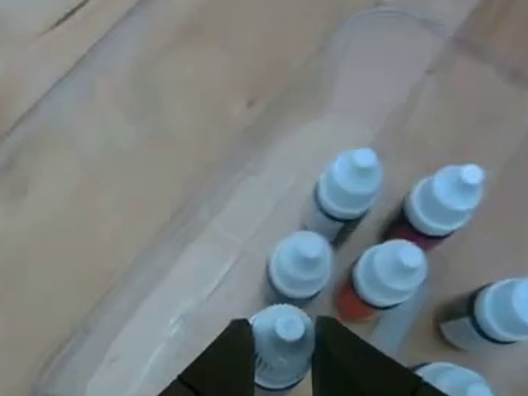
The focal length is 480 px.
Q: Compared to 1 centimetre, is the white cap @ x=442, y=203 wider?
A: Yes.
